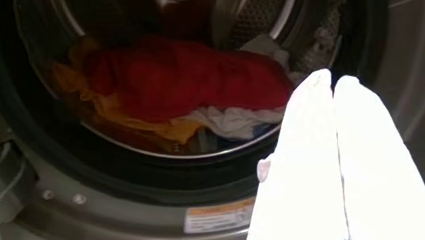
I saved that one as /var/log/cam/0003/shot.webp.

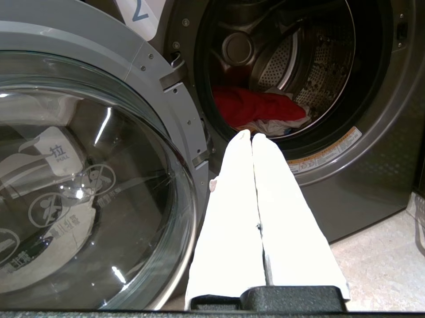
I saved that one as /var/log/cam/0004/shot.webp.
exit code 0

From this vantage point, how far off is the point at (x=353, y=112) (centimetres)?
Relative to the camera, the point at (x=353, y=112) sits at a depth of 68 cm.

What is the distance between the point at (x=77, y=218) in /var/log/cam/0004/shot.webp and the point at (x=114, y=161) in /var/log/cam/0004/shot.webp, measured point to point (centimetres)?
The distance of the point at (x=77, y=218) in /var/log/cam/0004/shot.webp from the point at (x=114, y=161) in /var/log/cam/0004/shot.webp is about 10 cm.

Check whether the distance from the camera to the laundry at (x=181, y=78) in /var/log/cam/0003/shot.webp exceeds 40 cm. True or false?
true

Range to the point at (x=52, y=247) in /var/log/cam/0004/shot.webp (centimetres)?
Seen from the camera, the point at (x=52, y=247) in /var/log/cam/0004/shot.webp lies at a depth of 42 cm.

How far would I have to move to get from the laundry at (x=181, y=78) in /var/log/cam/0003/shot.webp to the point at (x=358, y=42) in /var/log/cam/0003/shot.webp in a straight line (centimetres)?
The segment joining the laundry at (x=181, y=78) in /var/log/cam/0003/shot.webp and the point at (x=358, y=42) in /var/log/cam/0003/shot.webp has a length of 40 cm.

